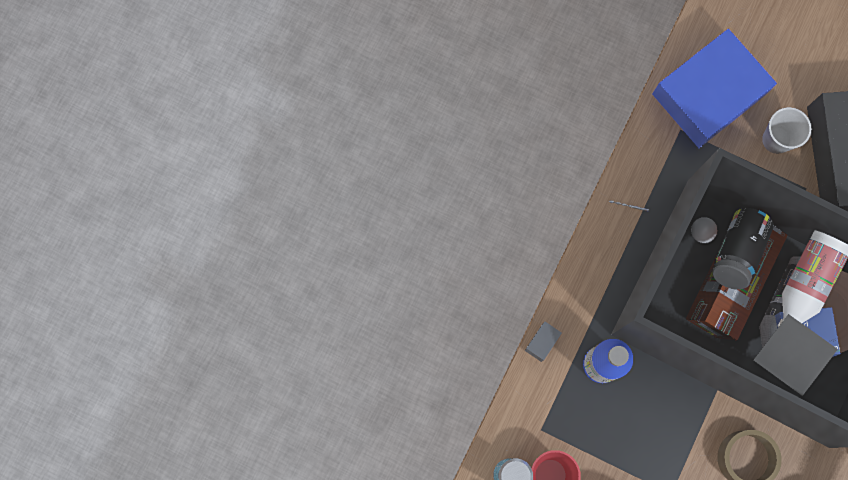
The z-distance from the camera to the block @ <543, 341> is 6.5 feet.
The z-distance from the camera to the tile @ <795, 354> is 6.1 feet.
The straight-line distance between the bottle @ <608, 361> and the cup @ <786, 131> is 1.8 feet.
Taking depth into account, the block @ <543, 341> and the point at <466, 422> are 2.9 feet apart.
